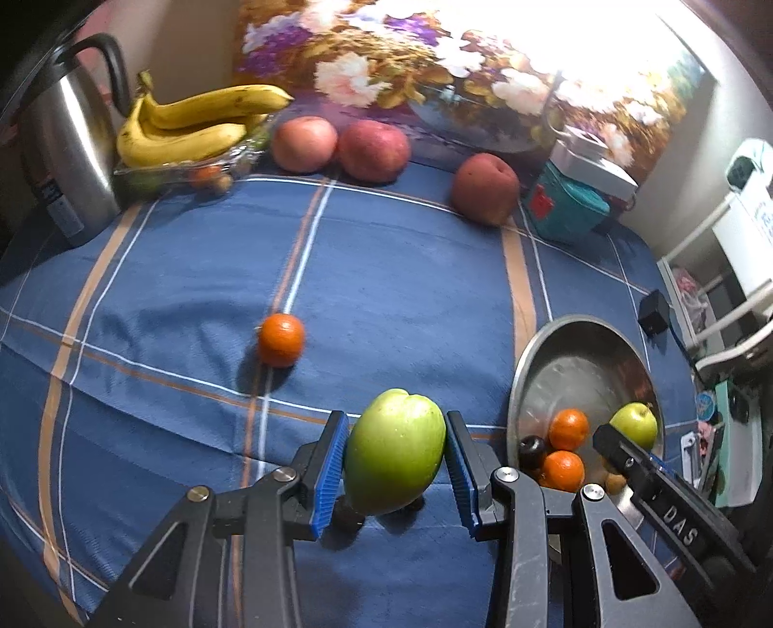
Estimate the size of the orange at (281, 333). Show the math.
Actual size ~ 3.6 cm
Edge pixels: (278, 368), (283, 313)
Size in pixels = sqrt((283 - 278)**2 + (368 - 313)**2) = 55 px
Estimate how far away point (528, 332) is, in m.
0.253
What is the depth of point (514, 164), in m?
0.314
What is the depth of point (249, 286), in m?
0.218
